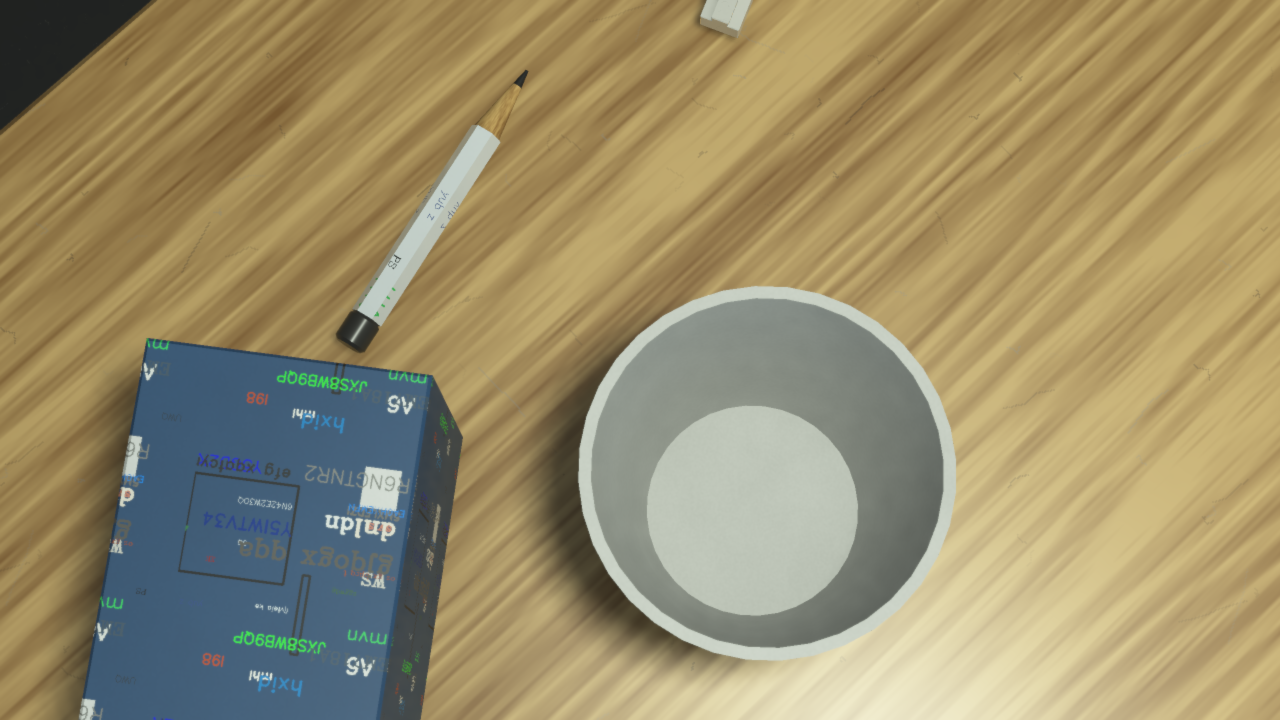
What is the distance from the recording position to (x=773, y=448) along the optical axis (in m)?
0.62

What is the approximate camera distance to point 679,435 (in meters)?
0.62

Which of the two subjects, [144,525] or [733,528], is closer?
[144,525]

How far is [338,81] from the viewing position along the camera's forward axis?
2.101 feet

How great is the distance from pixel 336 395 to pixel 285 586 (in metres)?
0.05

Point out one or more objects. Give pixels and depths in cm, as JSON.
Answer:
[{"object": "pencil", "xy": [427, 224], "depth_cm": 62.3}]

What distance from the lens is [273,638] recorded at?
51.7 cm

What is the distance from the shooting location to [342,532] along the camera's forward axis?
522mm

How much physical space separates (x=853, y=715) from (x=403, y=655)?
13.2cm

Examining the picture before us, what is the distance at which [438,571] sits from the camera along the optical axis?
0.60 metres

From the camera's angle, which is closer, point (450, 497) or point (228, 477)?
point (228, 477)

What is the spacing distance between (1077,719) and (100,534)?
270mm

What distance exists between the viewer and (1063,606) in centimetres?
61.2

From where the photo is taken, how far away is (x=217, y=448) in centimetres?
52.6

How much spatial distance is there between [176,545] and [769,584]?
6.61 inches

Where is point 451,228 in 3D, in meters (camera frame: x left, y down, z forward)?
(0.053, -0.037, 0.632)

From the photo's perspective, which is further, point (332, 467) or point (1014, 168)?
point (1014, 168)

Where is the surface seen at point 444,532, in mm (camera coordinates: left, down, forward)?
(52, 46, 604)
